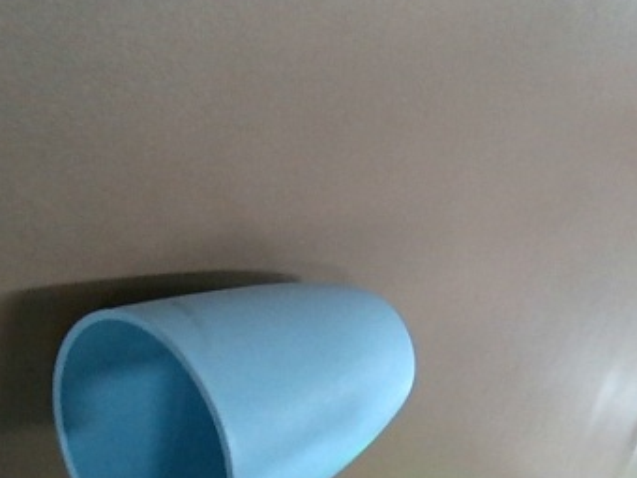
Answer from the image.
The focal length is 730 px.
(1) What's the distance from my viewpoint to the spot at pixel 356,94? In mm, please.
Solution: The spot at pixel 356,94 sits about 262 mm away.
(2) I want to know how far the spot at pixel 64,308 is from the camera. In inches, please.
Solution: Somewhere near 8.3 in.
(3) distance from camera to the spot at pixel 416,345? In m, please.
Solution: The camera is 0.361 m from the spot at pixel 416,345.
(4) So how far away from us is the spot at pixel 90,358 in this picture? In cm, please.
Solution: Looks like 20.4 cm.
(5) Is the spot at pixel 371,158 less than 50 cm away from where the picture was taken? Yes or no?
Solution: Yes.
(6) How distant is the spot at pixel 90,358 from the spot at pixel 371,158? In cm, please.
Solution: Around 13.0 cm.
